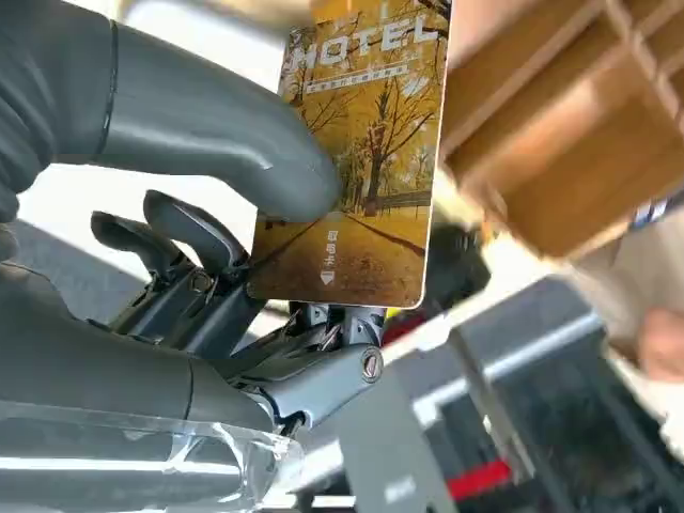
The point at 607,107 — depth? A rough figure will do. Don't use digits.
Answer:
two hundred eighty-six millimetres
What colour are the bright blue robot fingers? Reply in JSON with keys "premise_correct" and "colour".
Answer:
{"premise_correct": false, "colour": "dark grey"}
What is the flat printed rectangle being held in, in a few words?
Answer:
A dark grey robotic hand
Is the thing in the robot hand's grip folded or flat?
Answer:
It is flat and unfolded.
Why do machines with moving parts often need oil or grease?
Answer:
Lubricant reduces friction and wear between the parts that rub together.
